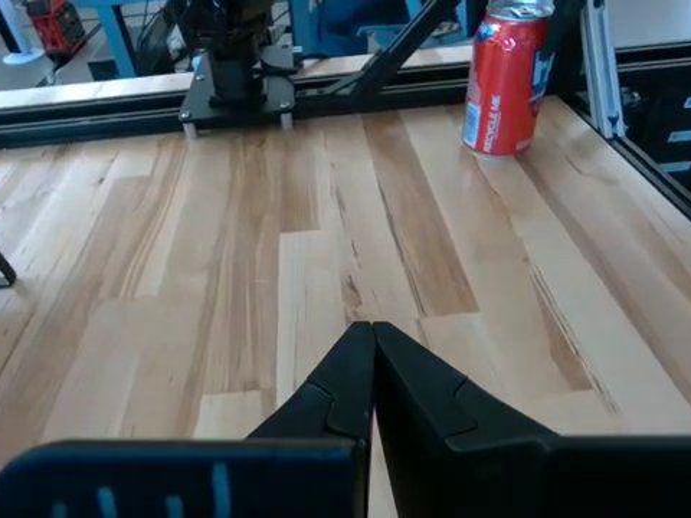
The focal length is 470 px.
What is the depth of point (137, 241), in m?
0.384
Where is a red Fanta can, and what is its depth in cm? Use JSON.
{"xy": [508, 71], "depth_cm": 37.9}
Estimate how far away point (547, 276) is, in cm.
32.0
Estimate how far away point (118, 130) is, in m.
0.524
